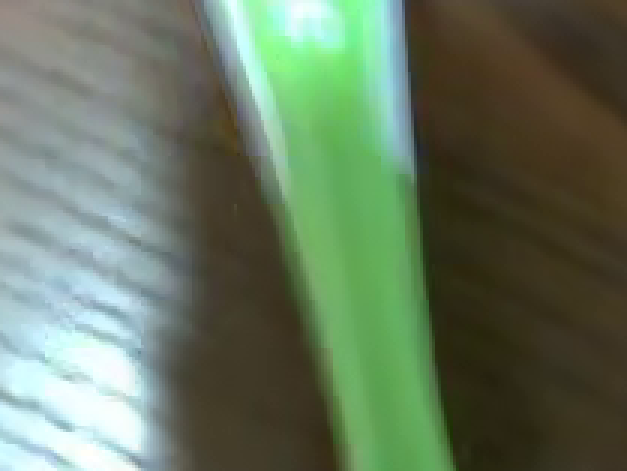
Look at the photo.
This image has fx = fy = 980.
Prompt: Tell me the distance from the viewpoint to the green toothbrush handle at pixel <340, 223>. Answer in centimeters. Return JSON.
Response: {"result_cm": 8.2}

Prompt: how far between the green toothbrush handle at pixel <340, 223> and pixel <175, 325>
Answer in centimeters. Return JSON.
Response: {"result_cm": 1.9}

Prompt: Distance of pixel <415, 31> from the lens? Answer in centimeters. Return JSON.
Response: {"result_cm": 8.4}

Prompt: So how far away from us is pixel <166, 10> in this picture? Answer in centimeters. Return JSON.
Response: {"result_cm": 8.6}

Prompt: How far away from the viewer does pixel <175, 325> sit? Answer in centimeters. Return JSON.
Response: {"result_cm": 9.0}

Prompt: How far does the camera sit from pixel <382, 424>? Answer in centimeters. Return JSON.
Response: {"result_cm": 8.5}

